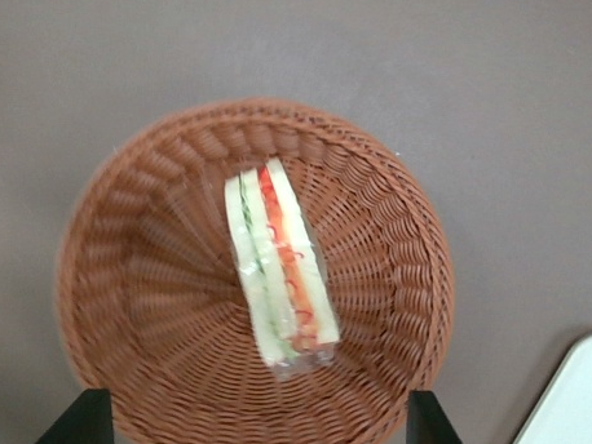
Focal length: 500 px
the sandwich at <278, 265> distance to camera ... 316 millimetres.
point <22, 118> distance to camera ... 404 millimetres.
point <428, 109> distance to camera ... 402 millimetres.
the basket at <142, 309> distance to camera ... 410 millimetres.
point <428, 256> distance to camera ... 361 millimetres.
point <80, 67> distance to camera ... 400 millimetres.
